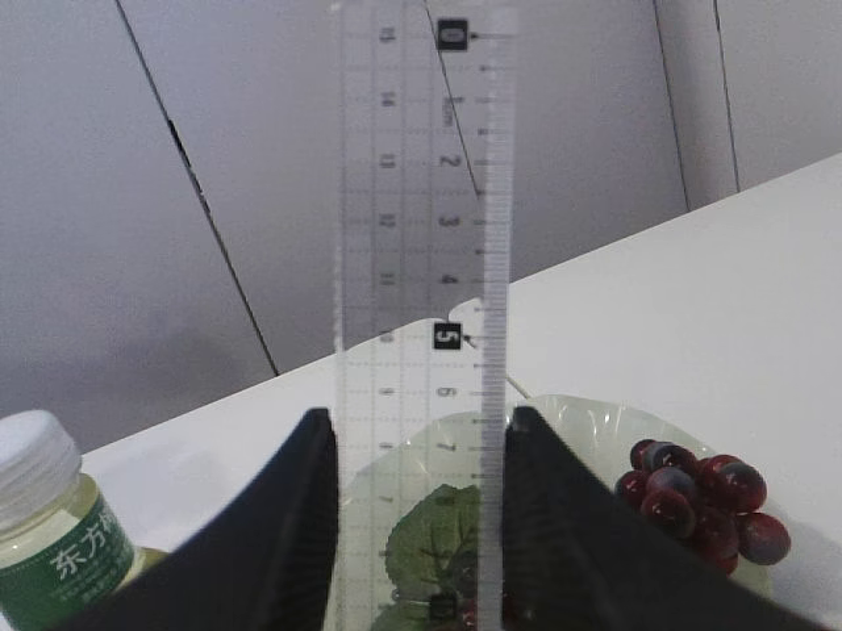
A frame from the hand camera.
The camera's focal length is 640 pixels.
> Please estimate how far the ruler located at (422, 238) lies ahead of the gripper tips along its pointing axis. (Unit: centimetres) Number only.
1.1
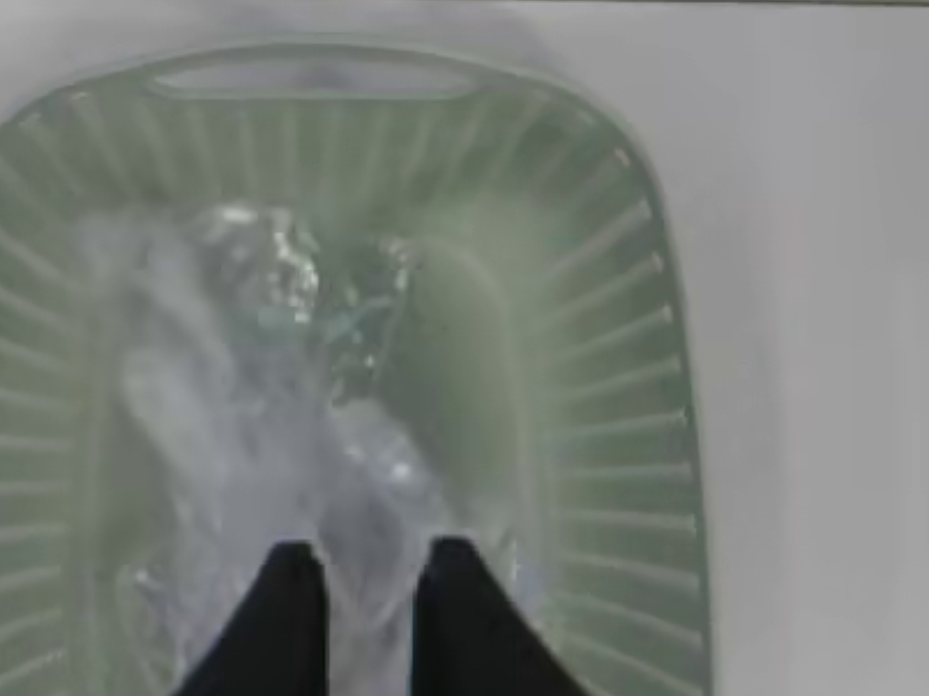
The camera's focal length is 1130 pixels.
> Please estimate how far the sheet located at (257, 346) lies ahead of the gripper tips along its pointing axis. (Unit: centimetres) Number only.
18.7
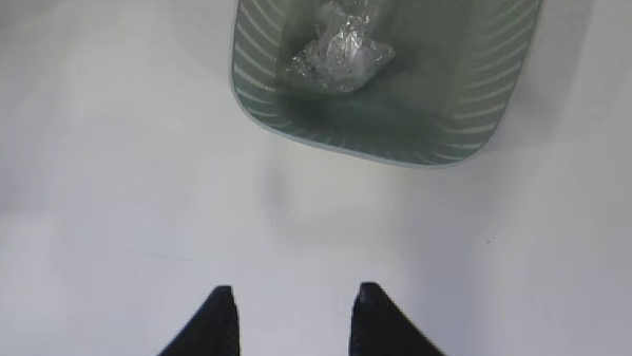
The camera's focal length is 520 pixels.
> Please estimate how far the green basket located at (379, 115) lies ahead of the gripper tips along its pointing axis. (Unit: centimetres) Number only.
24.7
